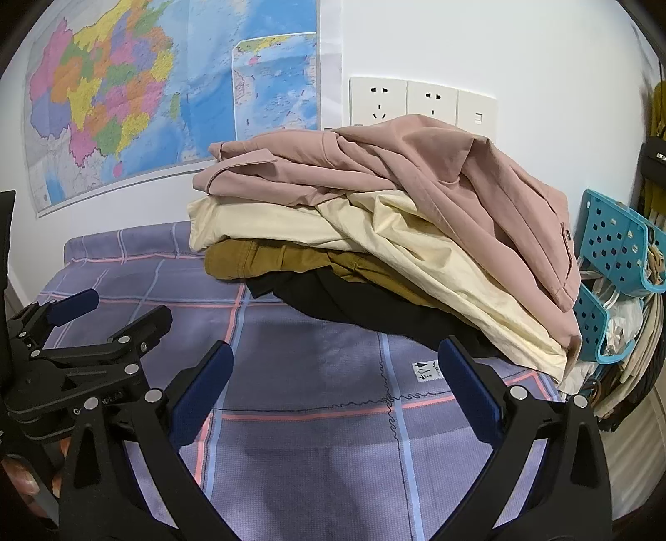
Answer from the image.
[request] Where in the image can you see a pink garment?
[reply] (395, 175)
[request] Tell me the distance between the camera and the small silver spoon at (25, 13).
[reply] No small silver spoon in view
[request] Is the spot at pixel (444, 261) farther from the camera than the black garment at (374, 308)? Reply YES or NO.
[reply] NO
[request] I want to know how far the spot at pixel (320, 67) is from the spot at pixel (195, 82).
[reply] 21.0 cm
